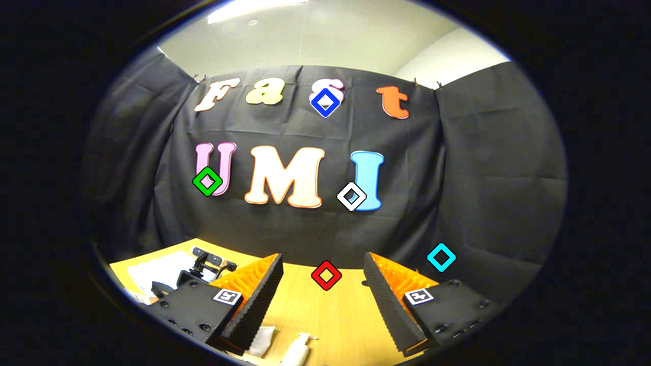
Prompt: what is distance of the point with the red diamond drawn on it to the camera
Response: 0.672 m

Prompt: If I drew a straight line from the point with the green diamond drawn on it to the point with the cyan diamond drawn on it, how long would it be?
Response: 1.439 m

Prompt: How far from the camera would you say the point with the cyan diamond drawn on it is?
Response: 0.679 m

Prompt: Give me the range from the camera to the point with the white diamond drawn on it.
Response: 0.798 m

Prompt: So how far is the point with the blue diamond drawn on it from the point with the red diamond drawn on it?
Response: 1.062 m

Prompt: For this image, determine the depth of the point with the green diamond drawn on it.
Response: 0.748 m

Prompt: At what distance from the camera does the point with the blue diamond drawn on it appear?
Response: 0.847 m

